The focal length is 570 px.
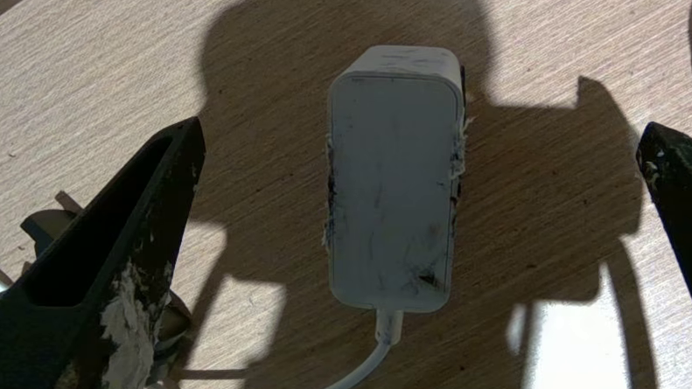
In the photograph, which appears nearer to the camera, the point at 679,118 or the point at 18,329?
the point at 18,329

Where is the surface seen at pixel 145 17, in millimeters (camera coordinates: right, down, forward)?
(-63, -56, 179)

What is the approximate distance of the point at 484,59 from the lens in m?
0.164

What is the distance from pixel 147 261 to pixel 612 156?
0.130 metres

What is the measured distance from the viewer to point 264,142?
0.575 ft

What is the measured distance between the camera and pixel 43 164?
18.7 cm

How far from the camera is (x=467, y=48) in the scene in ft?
0.541

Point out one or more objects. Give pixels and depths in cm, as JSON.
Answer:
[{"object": "white adapter", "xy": [394, 182], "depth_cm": 11.9}]

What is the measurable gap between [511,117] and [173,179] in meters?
0.102

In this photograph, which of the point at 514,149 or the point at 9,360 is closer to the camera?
the point at 9,360

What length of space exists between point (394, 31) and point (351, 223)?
0.236ft

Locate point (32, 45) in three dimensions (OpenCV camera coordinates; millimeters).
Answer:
(-101, -48, 186)

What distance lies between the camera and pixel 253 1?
17.4 centimetres

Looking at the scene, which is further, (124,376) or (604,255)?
(604,255)

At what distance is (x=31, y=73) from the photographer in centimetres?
18.6

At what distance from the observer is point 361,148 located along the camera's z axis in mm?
117

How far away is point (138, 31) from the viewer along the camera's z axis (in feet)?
0.590

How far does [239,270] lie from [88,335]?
0.352 feet
